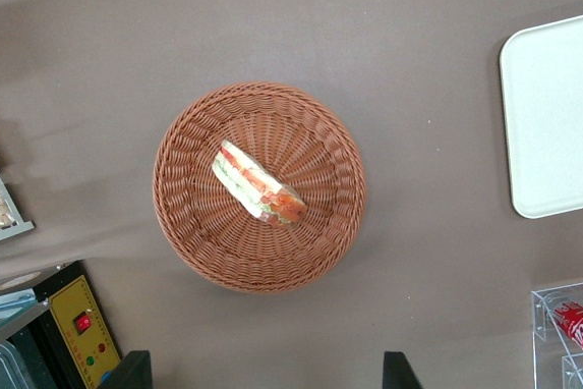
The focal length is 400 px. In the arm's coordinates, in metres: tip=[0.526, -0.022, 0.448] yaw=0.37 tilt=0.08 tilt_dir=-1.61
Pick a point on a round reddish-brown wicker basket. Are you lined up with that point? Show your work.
Round reddish-brown wicker basket: at (190, 237)
Where the gripper would land: (297, 203)
Error right in the image ≈ -0.159 m
Error up in the image ≈ -0.055 m
Image right, in the arm's axes = (cos(yaw), sin(yaw)) = (cos(0.37), sin(0.37)) = (0.932, 0.362)
Image up, in the arm's axes = (-sin(yaw), cos(yaw)) = (-0.362, 0.932)
Move = error right · image right + error up · image up = -0.159 · (0.932, 0.362) + (-0.055) · (-0.362, 0.932) = (-0.128, -0.109) m
Target = tip + move = (0.526, -0.022) + (-0.128, -0.109) = (0.398, -0.131) m
Distance to move = √((-0.128)² + (-0.109)²) = 0.168 m
Lined up (within 0.02 m)? 0.168 ≥ 0.02, so no
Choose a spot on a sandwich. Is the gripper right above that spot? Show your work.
Sandwich: at (257, 182)
Where the gripper would land: (297, 203)
Error right in the image ≈ -0.047 m
Error up in the image ≈ 0.034 m
Image right, in the arm's axes = (cos(yaw), sin(yaw)) = (cos(0.37), sin(0.37)) = (0.932, 0.362)
Image up, in the arm's axes = (-sin(yaw), cos(yaw)) = (-0.362, 0.932)
Move = error right · image right + error up · image up = -0.047 · (0.932, 0.362) + 0.034 · (-0.362, 0.932) = (-0.056, 0.015) m
Target = tip + move = (0.526, -0.022) + (-0.056, 0.015) = (0.470, -0.007) m
Distance to move = √((-0.056)² + 0.015²) = 0.058 m
Lined up (within 0.02 m)? 0.058 ≥ 0.02, so no
